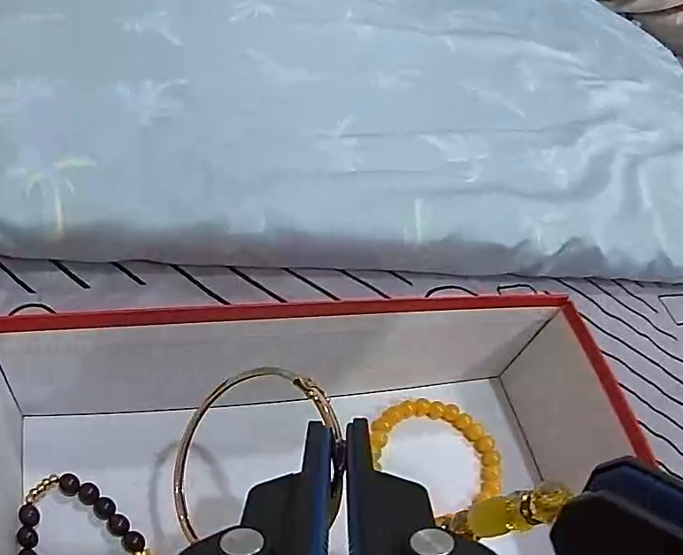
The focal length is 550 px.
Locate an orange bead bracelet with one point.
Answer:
(479, 437)

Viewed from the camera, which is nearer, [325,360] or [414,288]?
[325,360]

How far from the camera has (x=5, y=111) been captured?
23.1cm

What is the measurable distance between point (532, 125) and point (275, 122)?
0.699 ft

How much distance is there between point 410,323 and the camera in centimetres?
20.1

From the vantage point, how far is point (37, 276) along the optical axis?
22.1 cm

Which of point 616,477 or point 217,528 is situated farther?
point 217,528

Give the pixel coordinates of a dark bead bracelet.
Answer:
(89, 508)

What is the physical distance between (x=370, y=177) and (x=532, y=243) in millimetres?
99

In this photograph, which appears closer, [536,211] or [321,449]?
[321,449]

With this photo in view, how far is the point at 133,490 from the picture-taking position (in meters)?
0.179

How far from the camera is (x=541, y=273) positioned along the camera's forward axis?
313 mm

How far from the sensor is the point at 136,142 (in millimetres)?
246

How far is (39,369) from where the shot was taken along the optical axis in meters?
0.162

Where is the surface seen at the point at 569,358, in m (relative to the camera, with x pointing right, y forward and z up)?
(0.099, 0.220, -0.034)

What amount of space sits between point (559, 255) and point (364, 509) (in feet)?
0.853

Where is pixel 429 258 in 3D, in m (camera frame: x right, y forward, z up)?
(0.045, 0.274, 0.010)

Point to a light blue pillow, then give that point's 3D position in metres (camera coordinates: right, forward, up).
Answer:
(249, 74), at (-0.056, 0.314, 0.124)

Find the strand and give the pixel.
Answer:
(514, 512)

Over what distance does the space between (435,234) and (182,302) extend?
12.8 centimetres

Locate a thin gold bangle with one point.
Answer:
[195, 455]

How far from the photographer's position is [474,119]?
36.3 centimetres
